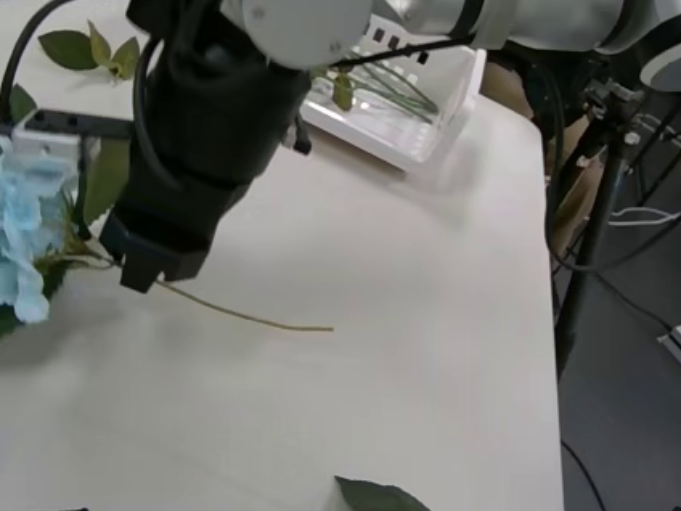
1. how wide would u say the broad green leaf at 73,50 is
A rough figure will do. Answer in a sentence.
Width-wise, the broad green leaf at 73,50 comes in at 5 cm.
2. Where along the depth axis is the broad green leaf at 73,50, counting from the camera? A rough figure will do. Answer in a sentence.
The estimated depth of the broad green leaf at 73,50 from the camera is 68 cm.
